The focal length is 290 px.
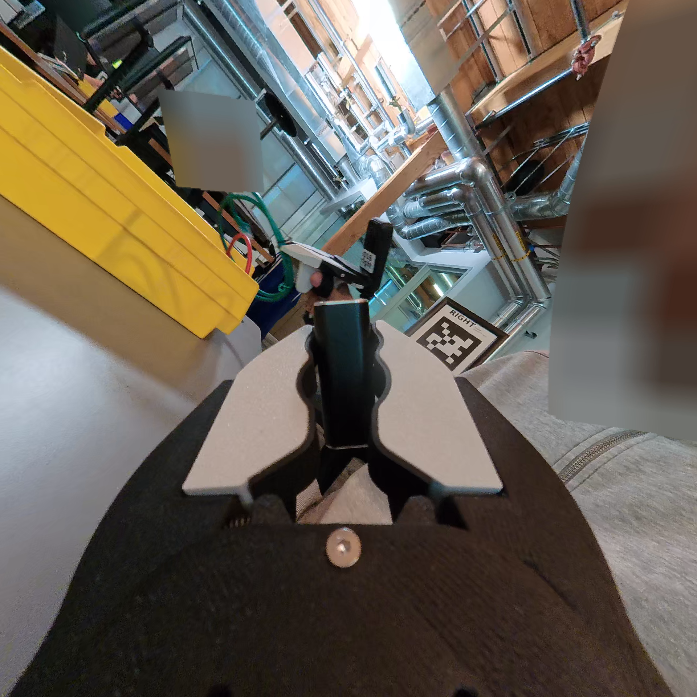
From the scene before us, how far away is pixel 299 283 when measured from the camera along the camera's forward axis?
42.2cm

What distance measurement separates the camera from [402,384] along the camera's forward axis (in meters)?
0.09

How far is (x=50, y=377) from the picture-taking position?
0.543ft

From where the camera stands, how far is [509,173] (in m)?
3.11

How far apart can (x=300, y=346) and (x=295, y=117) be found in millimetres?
5974

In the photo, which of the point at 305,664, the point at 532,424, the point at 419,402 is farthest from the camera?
the point at 532,424

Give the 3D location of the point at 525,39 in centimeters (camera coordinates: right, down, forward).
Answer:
(133.9, -233.7, 220.8)

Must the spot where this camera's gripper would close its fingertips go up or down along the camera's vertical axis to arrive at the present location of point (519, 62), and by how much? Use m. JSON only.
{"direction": "up", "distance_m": 2.349}

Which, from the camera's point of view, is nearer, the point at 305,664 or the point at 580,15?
the point at 305,664

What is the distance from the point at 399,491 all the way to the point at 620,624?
40mm

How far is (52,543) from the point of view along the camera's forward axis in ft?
0.37

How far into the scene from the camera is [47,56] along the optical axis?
240.4 centimetres

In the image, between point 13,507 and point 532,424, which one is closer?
point 13,507

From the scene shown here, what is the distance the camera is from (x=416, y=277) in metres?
4.25

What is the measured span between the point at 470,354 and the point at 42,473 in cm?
92.8

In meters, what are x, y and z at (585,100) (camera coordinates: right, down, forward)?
(1.832, -1.919, 2.265)

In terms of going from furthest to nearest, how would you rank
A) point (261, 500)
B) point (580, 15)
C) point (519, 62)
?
point (519, 62) → point (580, 15) → point (261, 500)

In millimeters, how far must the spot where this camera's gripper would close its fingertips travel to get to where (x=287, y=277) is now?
327

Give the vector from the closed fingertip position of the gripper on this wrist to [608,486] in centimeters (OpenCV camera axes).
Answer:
(18.9, 10.9, 6.7)

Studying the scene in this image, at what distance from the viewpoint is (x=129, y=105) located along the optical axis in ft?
14.24

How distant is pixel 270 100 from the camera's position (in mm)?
2733

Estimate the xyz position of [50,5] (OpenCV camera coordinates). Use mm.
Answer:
(-3749, -4311, 3680)

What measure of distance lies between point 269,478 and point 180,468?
0.82 inches

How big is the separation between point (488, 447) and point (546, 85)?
9.055 ft

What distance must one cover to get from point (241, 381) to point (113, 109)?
15.908 feet

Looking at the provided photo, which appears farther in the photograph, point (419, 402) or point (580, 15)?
point (580, 15)

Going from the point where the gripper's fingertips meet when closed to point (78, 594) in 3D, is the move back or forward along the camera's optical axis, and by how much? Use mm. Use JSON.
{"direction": "back", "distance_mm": 96}
